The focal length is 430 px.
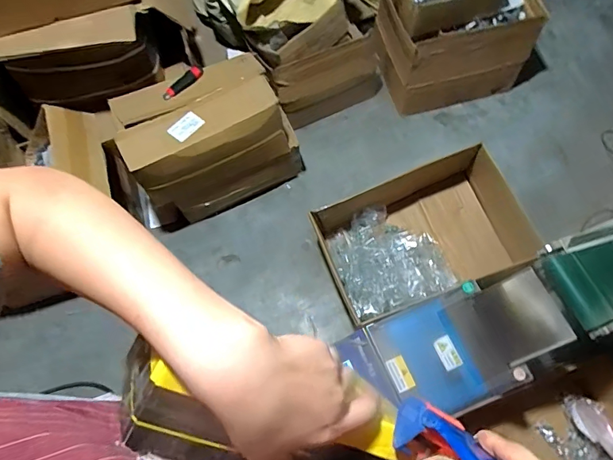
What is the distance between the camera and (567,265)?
873 mm

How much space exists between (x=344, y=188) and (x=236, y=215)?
1.306 feet

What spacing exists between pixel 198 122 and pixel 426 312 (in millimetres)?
786

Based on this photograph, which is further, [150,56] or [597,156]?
[597,156]

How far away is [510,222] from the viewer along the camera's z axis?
51.21 inches

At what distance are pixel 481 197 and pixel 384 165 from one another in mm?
384

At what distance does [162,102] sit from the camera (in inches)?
48.65

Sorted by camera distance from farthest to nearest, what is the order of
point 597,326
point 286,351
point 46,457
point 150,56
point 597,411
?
point 150,56, point 597,411, point 597,326, point 286,351, point 46,457

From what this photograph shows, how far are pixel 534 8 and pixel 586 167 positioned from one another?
56.8 cm

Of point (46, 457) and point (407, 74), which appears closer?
point (46, 457)

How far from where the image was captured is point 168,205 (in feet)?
4.43

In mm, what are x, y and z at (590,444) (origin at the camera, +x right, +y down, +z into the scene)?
(766, 577, 1118)

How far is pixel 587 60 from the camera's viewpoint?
156.0 cm

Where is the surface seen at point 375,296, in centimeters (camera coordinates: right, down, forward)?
(19.4, 18.6, 119.1)

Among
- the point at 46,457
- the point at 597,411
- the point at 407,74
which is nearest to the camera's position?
the point at 46,457

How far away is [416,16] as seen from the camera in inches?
51.80

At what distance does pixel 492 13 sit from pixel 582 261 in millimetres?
884

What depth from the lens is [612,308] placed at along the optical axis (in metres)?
0.82

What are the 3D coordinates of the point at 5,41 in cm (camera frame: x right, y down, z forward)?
(-72.5, -45.5, 107.6)

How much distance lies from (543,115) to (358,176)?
2.373ft

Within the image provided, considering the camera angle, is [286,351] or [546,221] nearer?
[286,351]

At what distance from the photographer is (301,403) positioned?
29.2cm

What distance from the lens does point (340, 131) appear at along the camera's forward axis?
162.9cm
